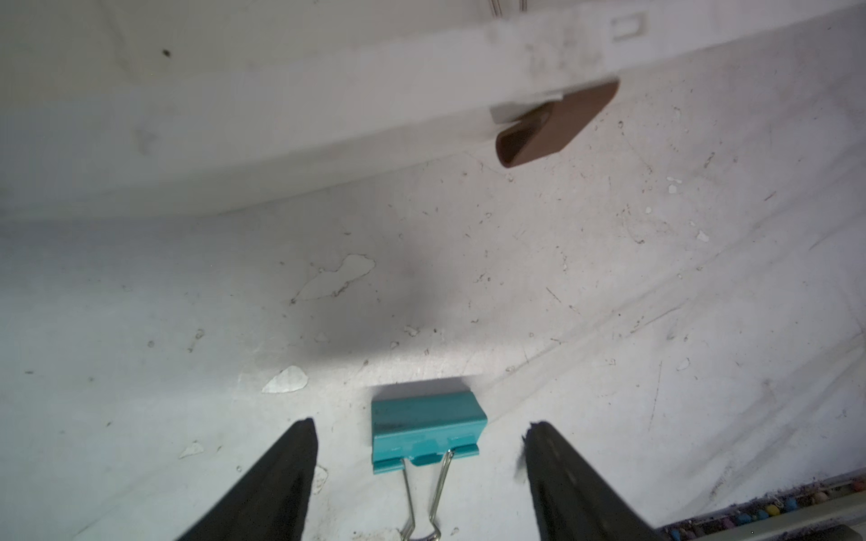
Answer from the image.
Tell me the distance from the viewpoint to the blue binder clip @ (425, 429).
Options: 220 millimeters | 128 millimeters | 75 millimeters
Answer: 128 millimeters
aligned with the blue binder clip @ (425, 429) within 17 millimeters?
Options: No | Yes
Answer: No
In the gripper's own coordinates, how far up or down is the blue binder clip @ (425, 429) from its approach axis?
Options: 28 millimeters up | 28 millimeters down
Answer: 28 millimeters down
